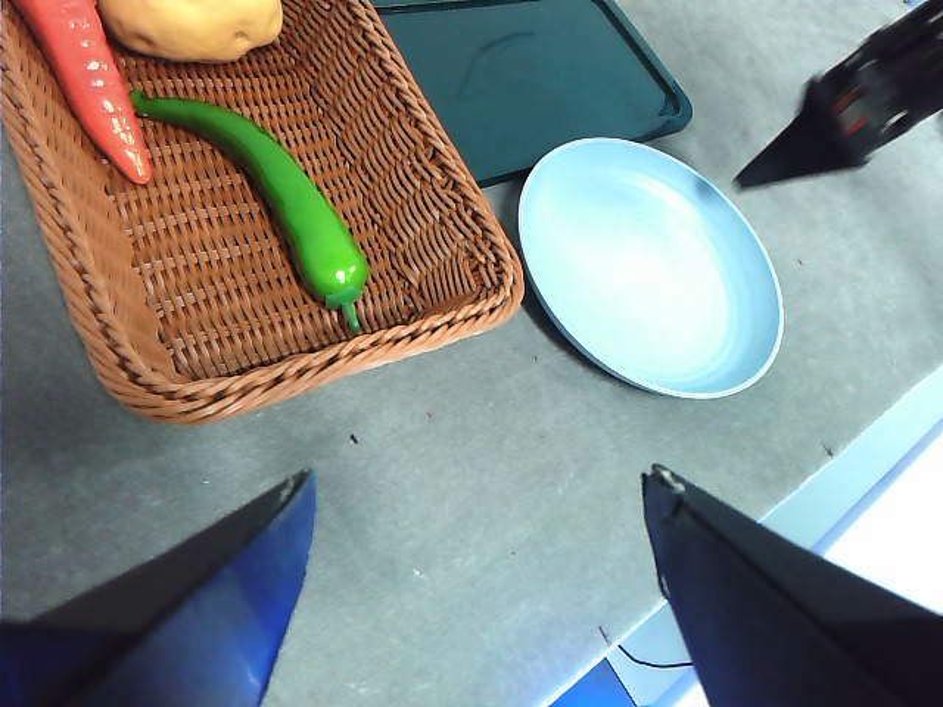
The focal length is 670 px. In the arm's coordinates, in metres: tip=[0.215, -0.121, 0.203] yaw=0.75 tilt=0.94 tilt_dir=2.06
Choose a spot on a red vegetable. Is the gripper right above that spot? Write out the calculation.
Red vegetable: pixel (67, 25)
Spot straight below the gripper: (337, 635)
Error right in the image ≈ -0.164 m
Error up in the image ≈ 0.252 m
Image right, in the arm's axes = (cos(yaw), sin(yaw)) = (cos(0.75), sin(0.75)) = (0.732, 0.682)
Image up, in the arm's axes = (-sin(yaw), cos(yaw)) = (-0.682, 0.732)
Move = error right × image right + error up × image up = -0.164 × (0.732, 0.682) + 0.252 × (-0.682, 0.732) = (-0.292, 0.073) m
Target = tip + move = (0.215, -0.121) + (-0.292, 0.073) = (-0.077, -0.048) m
Length of the move = √((-0.292)² + 0.073²) = 0.301 m
Lined up (within 0.02 m)? 0.301 ≥ 0.02, so no
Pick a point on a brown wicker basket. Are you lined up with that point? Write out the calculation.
Brown wicker basket: pixel (201, 327)
Spot straight below the gripper: (337, 635)
Error right in the image ≈ -0.080 m
Error up in the image ≈ 0.132 m
Image right, in the arm's axes = (cos(yaw), sin(yaw)) = (cos(0.75), sin(0.75)) = (0.732, 0.682)
Image up, in the arm's axes = (-sin(yaw), cos(yaw)) = (-0.682, 0.732)
Move = error right × image right + error up × image up = -0.080 × (0.732, 0.682) + 0.132 × (-0.682, 0.732) = (-0.149, 0.042) m
Target = tip + move = (0.215, -0.121) + (-0.149, 0.042) = (0.066, -0.079) m
Length of the move = √((-0.149)² + 0.042²) = 0.155 m
Lined up (within 0.02 m)? 0.155 ≥ 0.02, so no
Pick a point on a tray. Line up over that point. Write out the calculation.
Tray: pixel (522, 77)
Spot straight below the gripper: (337, 635)
Error right in the image ≈ 0.094 m
Error up in the image ≈ 0.390 m
Image right, in the arm's axes = (cos(yaw), sin(yaw)) = (cos(0.75), sin(0.75)) = (0.732, 0.682)
Image up, in the arm's axes = (-sin(yaw), cos(yaw)) = (-0.682, 0.732)
Move = error right × image right + error up × image up = 0.094 × (0.732, 0.682) + 0.390 × (-0.682, 0.732) = (-0.197, 0.350) m
Target = tip + move = (0.215, -0.121) + (-0.197, 0.350) = (0.018, 0.229) m
Length of the move = √((-0.197)² + 0.350²) = 0.402 m
Already lined up (within 0.02 m)? 0.402 ≥ 0.02, so no
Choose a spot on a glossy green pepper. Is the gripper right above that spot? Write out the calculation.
Glossy green pepper: pixel (329, 258)
Spot straight below the gripper: (337, 635)
Error right in the image ≈ -0.028 m
Error up in the image ≈ 0.159 m
Image right, in the arm's axes = (cos(yaw), sin(yaw)) = (cos(0.75), sin(0.75)) = (0.732, 0.682)
Image up, in the arm's axes = (-sin(yaw), cos(yaw)) = (-0.682, 0.732)
Move = error right × image right + error up × image up = -0.028 × (0.732, 0.682) + 0.159 × (-0.682, 0.732) = (-0.129, 0.097) m
Target = tip + move = (0.215, -0.121) + (-0.129, 0.097) = (0.086, -0.024) m
Length of the move = √((-0.129)² + 0.097²) = 0.161 m
Lined up (within 0.02 m)? 0.161 ≥ 0.02, so no
